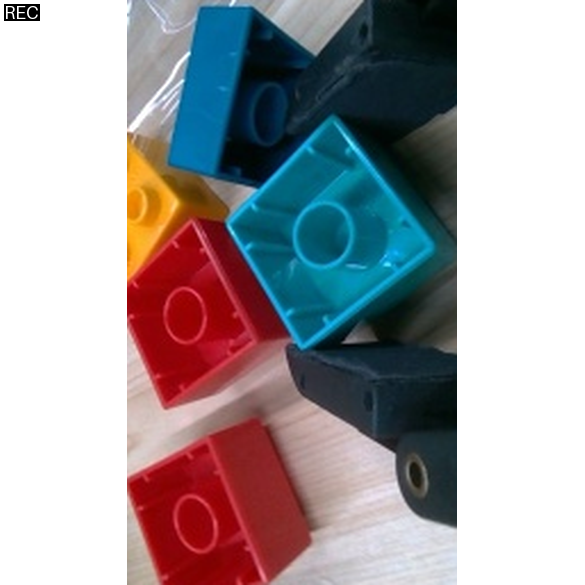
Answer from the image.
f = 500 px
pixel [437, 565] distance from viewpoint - 10 cm
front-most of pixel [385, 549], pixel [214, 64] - pixel [214, 64]
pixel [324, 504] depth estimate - 12 cm
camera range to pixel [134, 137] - 13 cm
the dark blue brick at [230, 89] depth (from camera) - 8 cm
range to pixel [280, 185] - 8 cm
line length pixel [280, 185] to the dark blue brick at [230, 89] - 2 cm
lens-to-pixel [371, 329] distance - 10 cm
